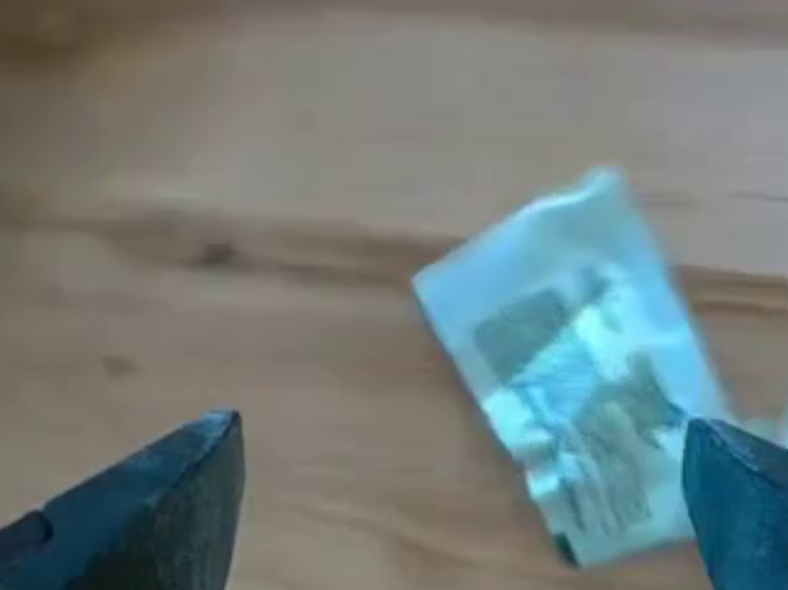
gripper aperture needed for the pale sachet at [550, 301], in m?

Close to 0.03 meters.

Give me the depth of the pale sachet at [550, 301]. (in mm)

That's 124 millimeters.

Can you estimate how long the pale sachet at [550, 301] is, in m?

Estimated 0.06 meters.

